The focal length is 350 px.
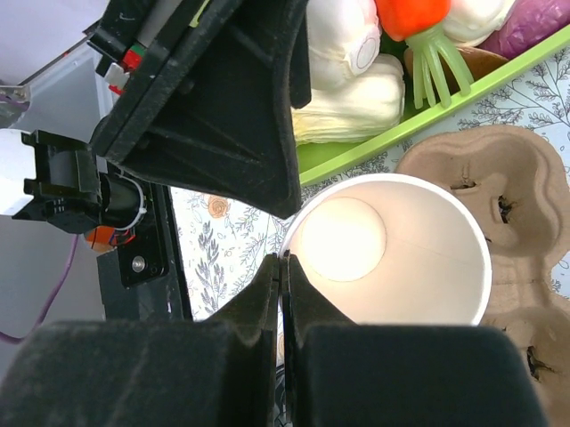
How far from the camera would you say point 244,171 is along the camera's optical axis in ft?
0.45

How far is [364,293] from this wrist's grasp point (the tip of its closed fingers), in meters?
0.06

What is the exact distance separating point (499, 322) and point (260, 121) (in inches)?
8.72

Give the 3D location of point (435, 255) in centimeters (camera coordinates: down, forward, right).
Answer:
(1.9, 16.9, 7.2)

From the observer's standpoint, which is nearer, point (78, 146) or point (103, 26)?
point (103, 26)

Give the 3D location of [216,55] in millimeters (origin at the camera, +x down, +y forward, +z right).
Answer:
(-45, 97, -19)

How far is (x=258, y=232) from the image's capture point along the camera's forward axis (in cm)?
37.3

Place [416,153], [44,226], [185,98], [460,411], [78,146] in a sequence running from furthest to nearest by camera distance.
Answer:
[44,226] → [78,146] → [416,153] → [185,98] → [460,411]

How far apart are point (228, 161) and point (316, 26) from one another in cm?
13.1

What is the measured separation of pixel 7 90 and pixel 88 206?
41.8cm

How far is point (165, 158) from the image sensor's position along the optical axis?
12.6 centimetres

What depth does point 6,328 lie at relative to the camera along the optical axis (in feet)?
1.72

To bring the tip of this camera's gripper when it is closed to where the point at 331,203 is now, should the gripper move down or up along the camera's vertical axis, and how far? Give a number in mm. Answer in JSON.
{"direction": "up", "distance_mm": 27}

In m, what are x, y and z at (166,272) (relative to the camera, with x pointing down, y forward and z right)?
(0.066, 0.417, -0.141)

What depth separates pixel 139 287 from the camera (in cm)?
43.1

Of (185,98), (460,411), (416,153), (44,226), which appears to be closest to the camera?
(460,411)

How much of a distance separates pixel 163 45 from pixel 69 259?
0.49m

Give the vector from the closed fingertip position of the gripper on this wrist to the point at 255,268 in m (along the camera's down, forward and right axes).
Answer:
(0.034, 0.220, -0.030)

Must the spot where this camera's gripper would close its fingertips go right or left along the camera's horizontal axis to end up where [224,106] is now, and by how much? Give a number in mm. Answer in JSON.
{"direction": "left", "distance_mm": 18}

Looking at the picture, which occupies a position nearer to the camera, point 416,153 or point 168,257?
point 416,153

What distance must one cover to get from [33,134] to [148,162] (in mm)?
275

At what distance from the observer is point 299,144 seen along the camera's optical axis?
0.32m

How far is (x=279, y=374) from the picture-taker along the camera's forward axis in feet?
0.25

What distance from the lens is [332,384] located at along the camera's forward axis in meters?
0.03

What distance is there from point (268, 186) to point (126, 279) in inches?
14.11

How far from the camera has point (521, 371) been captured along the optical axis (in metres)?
0.03

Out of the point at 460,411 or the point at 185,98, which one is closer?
the point at 460,411
